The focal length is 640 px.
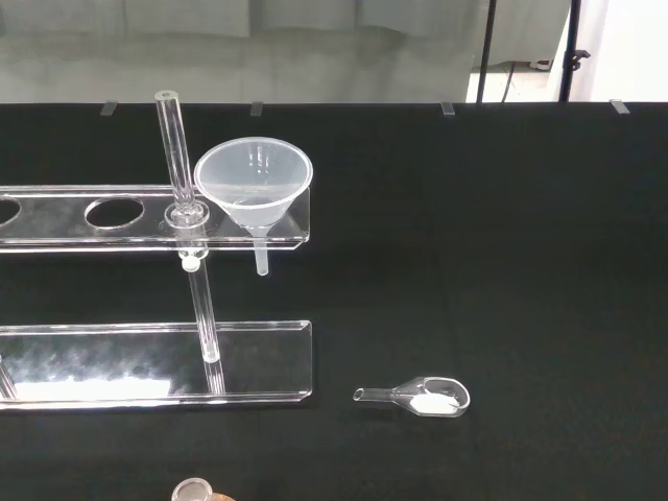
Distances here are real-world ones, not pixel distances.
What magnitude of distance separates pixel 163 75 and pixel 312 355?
89.3cm

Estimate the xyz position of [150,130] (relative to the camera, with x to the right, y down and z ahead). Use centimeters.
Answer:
(-28.2, -18.4, 97.3)

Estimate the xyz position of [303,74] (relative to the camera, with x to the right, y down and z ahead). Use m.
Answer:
(-0.070, -0.369, 1.330)

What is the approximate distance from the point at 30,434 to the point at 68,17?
3.109 feet

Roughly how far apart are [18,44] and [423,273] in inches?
39.60

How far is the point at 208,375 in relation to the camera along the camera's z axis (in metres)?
0.62

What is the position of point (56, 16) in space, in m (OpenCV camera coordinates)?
(-0.540, -0.455, 1.242)

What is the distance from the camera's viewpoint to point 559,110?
104.6cm

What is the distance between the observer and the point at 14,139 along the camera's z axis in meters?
0.94

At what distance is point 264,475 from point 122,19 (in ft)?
3.34

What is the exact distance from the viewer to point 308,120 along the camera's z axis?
100.8 centimetres

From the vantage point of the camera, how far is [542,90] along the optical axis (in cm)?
163.9

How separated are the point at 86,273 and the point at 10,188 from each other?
209 mm

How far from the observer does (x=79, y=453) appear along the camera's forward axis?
0.56 meters

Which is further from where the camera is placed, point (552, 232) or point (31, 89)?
point (31, 89)

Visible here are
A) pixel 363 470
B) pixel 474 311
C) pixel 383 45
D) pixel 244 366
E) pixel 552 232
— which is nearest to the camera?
pixel 363 470

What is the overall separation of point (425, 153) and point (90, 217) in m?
0.55

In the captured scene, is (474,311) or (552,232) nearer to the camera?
(474,311)

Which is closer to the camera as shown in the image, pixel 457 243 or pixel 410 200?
pixel 457 243

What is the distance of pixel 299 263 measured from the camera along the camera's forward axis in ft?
2.45

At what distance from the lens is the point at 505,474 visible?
0.55 meters

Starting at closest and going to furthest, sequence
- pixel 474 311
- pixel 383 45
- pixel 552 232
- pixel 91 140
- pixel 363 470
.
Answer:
pixel 363 470, pixel 474 311, pixel 552 232, pixel 91 140, pixel 383 45

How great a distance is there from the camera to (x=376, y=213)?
0.82 meters
